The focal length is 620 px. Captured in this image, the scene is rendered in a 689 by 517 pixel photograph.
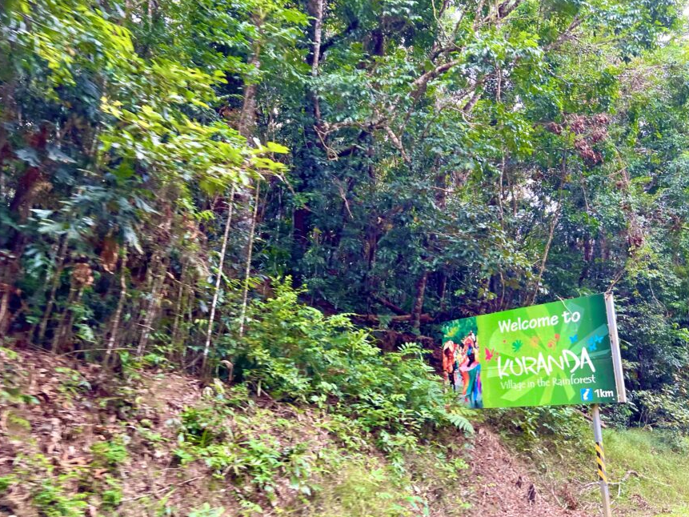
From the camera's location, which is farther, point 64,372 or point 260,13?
point 260,13

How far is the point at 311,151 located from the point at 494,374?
5.84 m

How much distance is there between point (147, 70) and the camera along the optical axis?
731 cm

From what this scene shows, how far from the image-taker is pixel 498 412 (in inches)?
494

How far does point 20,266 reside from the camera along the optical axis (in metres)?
6.78

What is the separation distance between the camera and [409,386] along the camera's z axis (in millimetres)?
10726

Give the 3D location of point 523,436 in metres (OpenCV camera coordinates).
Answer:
(3.57, 3.56, 12.44)

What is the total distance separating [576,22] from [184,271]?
11.1m

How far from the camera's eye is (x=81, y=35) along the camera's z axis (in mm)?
6470

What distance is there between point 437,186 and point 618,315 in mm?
7583

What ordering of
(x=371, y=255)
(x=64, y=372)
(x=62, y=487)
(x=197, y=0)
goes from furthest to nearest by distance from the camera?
(x=371, y=255) → (x=197, y=0) → (x=64, y=372) → (x=62, y=487)

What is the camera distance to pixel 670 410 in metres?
16.5

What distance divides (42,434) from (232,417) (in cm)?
246

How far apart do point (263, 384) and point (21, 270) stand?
3.84m

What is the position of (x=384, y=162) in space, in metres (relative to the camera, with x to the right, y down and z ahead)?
(0.87, -2.09, 13.60)

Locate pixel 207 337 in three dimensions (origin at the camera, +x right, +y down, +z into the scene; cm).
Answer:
(-198, 114, 888)

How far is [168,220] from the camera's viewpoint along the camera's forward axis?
7.63 metres

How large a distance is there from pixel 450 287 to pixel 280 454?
871 centimetres

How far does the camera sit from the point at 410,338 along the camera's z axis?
14.4 meters

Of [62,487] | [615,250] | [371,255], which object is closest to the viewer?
[62,487]

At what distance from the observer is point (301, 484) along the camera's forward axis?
757 cm

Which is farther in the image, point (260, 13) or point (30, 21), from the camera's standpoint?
point (260, 13)

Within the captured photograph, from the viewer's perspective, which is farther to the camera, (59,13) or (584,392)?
(584,392)
